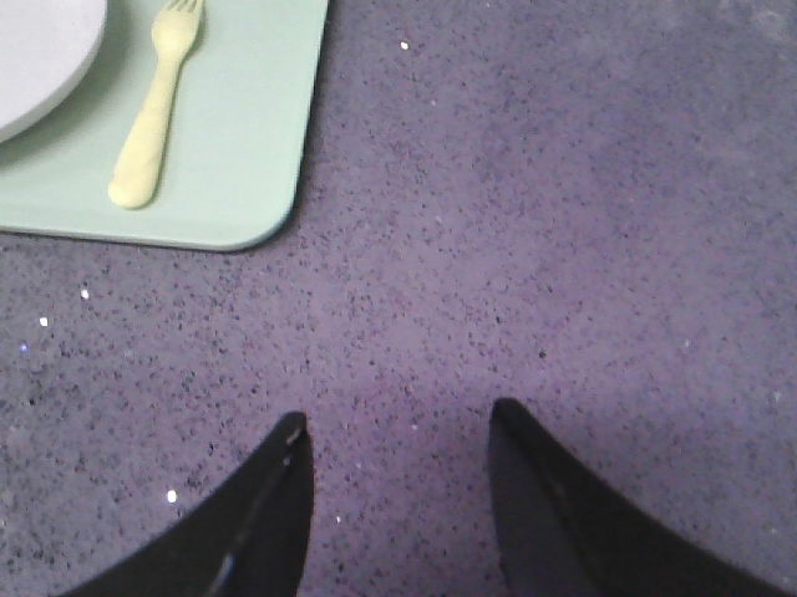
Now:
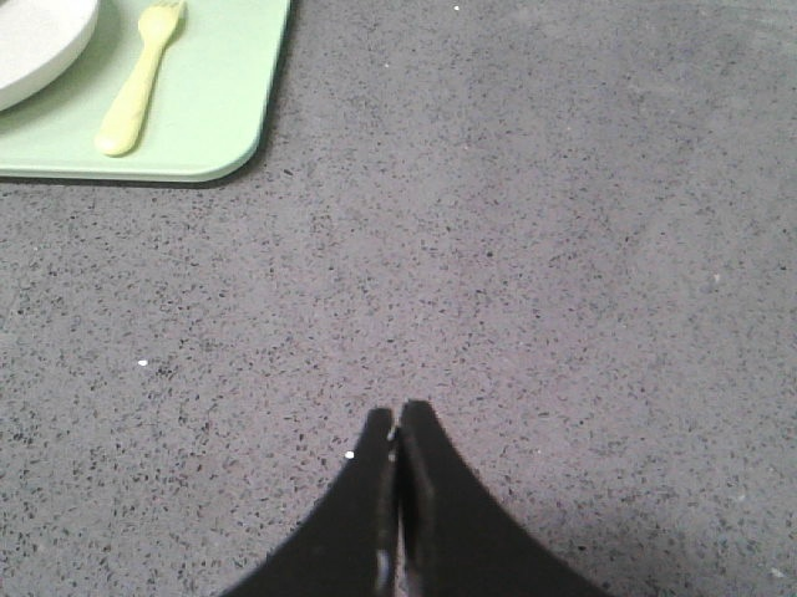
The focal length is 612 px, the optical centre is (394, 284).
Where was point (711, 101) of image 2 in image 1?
[785, 174]
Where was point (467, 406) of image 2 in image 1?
hidden
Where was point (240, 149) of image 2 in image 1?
[273, 214]
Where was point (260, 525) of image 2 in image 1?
out of view
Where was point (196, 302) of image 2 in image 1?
[225, 401]
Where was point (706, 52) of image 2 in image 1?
[782, 109]
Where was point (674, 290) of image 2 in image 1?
[737, 413]
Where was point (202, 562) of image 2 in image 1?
out of view
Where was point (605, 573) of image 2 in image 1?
out of view
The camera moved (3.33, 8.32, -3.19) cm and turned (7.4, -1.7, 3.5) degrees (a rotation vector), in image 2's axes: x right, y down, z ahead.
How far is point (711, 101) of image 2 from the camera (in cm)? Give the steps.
Match in image 1: (785, 174)
Lens distortion: small
Corrected for the turn = (785, 174) rotated by (-7.4, 1.7, -3.5) degrees = (799, 229)
Disparity in y = 229 − 101 = 128 px
Pixels from centre = 229 − 284 = -55 px
Depth = (focal length × move down − pixels from centre × move ahead) ÷ disparity = (612 × 8.32 − (-55) × (-3.19)) ÷ 128 = (5091.84 − 175.45) ÷ 128 = 4916.39 ÷ 128 = 38.4 cm
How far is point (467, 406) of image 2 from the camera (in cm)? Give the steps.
Match in image 1: hidden, so can't triangulate
Estimated depth ≈ 26.9 cm
